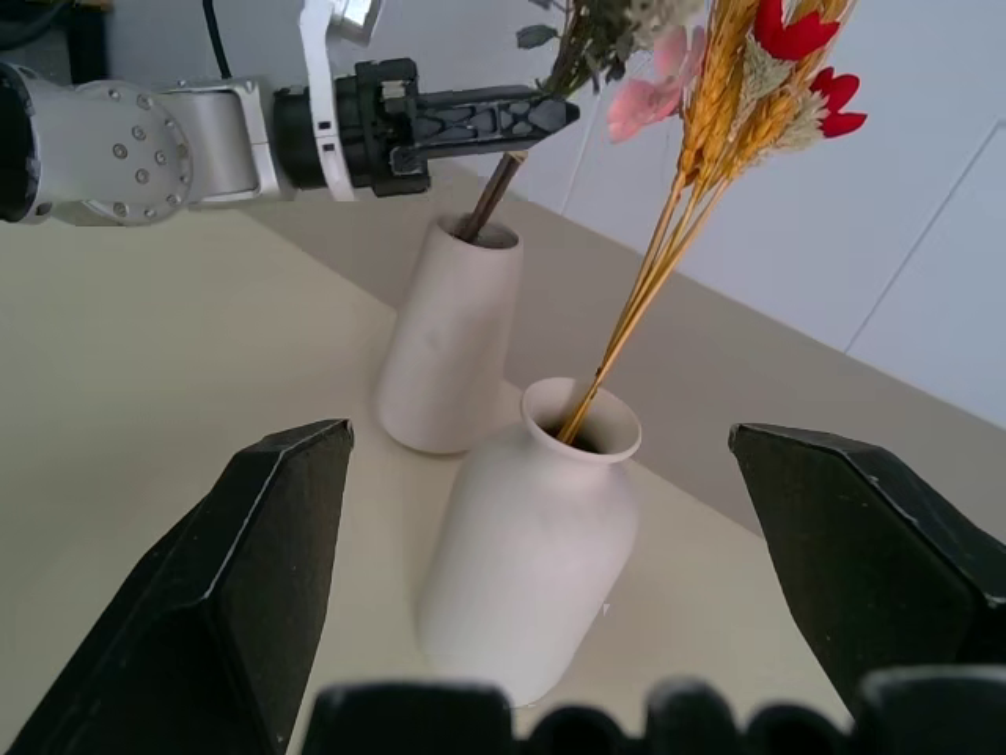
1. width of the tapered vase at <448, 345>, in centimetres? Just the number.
6.9
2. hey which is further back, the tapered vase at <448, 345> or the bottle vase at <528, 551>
tapered vase
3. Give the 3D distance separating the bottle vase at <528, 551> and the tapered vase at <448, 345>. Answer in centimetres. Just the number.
15.6
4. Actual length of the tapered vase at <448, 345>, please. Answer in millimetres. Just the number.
147
